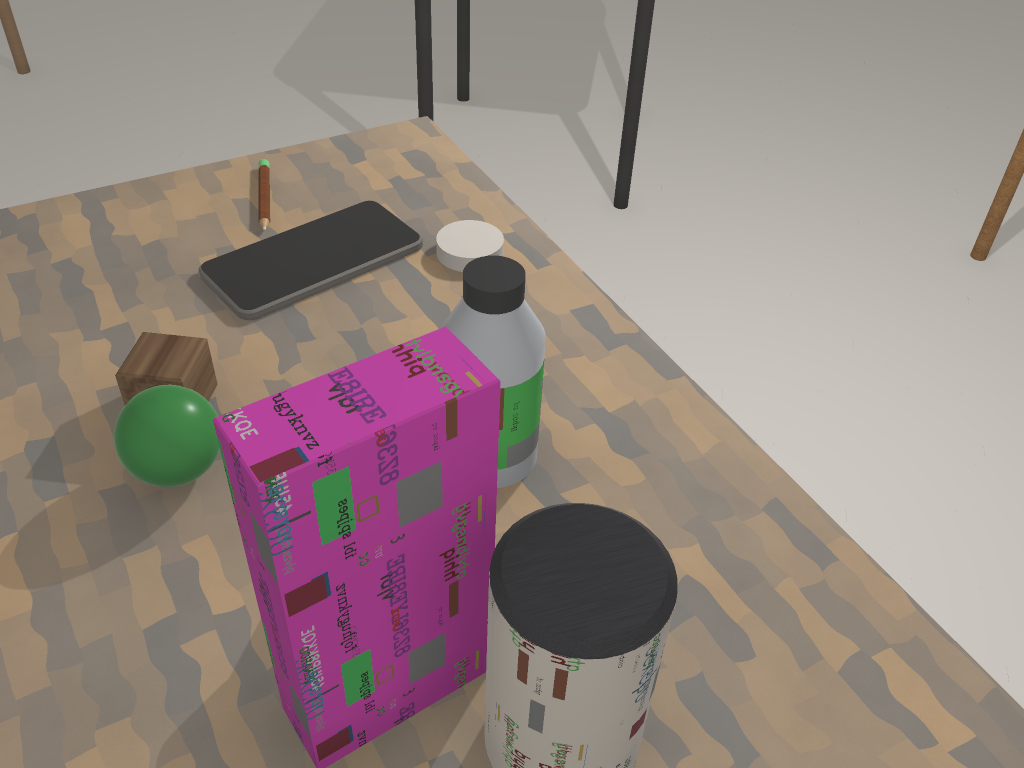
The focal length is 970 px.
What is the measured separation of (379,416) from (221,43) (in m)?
2.316

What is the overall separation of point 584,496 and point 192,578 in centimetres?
20.4

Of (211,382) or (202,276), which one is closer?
(211,382)

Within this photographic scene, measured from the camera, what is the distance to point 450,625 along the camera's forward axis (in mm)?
397

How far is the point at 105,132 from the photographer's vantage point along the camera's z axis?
2.016 m

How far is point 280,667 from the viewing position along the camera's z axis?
0.384 meters

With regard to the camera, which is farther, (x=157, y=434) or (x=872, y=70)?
(x=872, y=70)

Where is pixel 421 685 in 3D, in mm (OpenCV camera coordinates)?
(-39, 128, 412)

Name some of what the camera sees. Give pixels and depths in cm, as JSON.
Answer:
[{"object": "box", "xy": [370, 534], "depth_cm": 33.0}, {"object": "phone", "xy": [308, 259], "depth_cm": 66.1}]

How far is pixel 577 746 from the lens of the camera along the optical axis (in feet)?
1.164

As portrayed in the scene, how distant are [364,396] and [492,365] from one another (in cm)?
15.8

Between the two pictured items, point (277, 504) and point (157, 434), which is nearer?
point (277, 504)

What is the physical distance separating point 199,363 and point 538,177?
1.470m

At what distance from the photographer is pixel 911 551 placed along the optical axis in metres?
1.267

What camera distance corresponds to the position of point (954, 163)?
80.31 inches

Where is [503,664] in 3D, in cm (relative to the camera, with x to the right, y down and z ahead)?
(-0.3, 10.0, 34.4)

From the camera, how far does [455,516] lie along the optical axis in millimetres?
353

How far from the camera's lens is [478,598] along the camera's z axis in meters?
0.398
